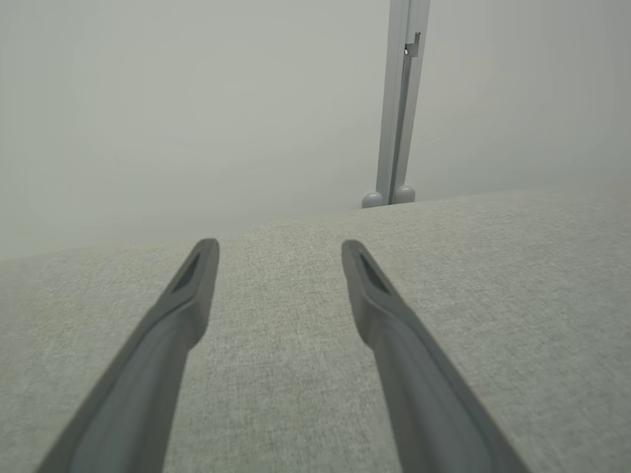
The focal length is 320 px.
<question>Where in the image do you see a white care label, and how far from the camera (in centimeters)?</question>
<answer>Not found</answer>
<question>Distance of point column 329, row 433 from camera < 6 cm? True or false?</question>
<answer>False</answer>
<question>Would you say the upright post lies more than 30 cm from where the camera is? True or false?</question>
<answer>True</answer>
